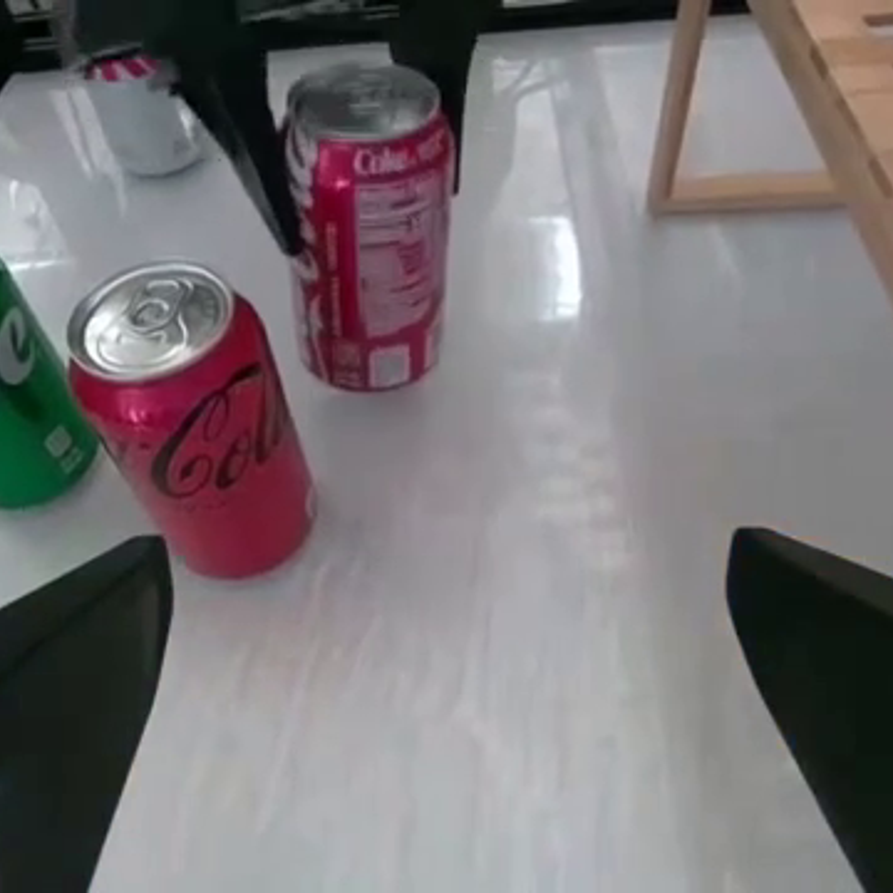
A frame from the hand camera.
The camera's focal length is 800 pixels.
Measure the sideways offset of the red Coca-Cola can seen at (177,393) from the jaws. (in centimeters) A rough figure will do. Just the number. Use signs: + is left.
7
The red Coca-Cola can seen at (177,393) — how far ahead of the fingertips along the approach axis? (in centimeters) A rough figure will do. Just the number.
14
